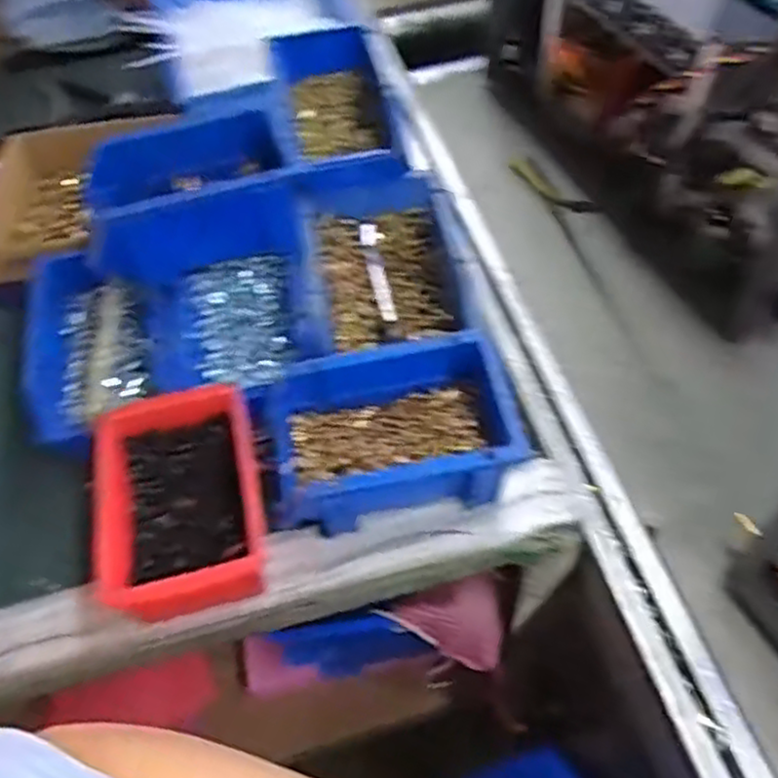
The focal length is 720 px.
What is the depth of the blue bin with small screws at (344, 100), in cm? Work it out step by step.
Opposite edges: (313, 31), (348, 155)
Actual size: about 10.9 cm
Apparent size = sqrt((348 - 313)^2 + (155 - 31)^2) = 129 px
Depth = focal length * actual size / apparent size = 720 * 10.9 / 129 = 60.8 cm
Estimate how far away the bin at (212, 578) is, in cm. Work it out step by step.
Opposite edges: (179, 391), (179, 616)
Actual size: about 15.1 cm
Apparent size = 616 - 391 = 225 px
Depth = focal length * actual size / apparent size = 720 * 15.1 / 225 = 48.3 cm
